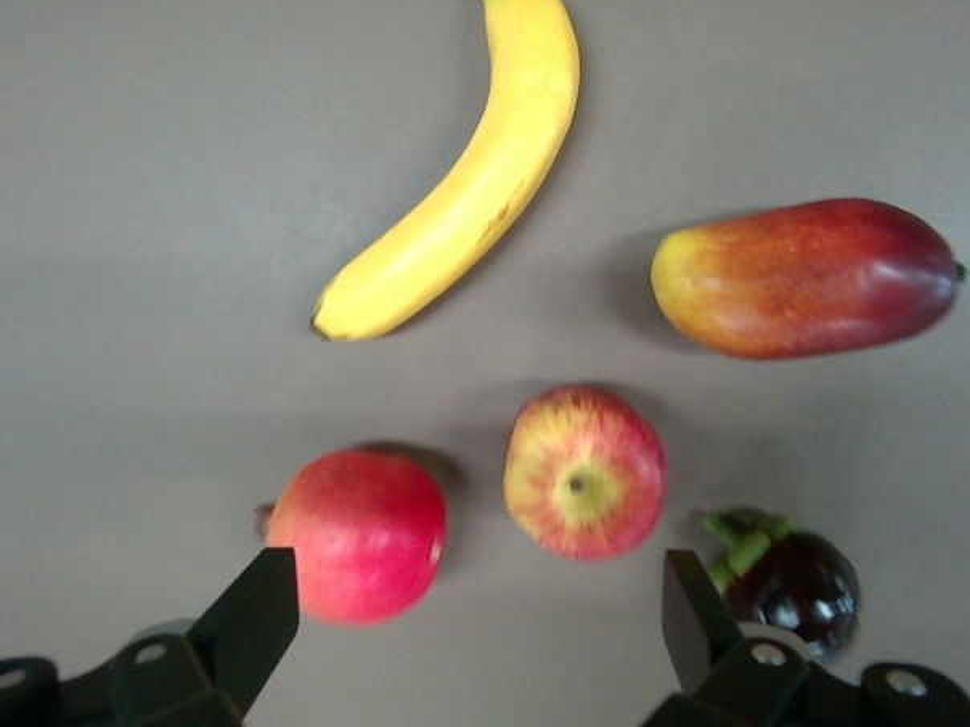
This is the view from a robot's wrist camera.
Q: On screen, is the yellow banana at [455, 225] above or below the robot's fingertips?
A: The yellow banana at [455, 225] appears above the robot's fingertips in the photo.
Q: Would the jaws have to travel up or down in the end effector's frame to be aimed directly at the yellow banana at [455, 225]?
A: To aim directly at the yellow banana at [455, 225], the end effector must shift, in its own frame, up.
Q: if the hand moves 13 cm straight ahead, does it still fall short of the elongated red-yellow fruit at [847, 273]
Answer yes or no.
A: No.
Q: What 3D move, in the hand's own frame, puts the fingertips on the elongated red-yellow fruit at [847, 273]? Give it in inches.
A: You'd move 5.3 in to the right, 3.3 in up and 3.1 in forward.
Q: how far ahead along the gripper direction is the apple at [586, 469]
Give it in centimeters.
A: About 8.6 cm along the axis.
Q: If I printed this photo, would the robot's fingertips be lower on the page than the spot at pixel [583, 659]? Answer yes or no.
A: No.
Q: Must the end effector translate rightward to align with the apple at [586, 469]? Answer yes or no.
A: Yes.
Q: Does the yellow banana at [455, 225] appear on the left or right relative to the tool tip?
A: Confirmed: left.
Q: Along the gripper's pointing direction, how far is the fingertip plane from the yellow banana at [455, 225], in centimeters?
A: Looks like 11.1 cm.
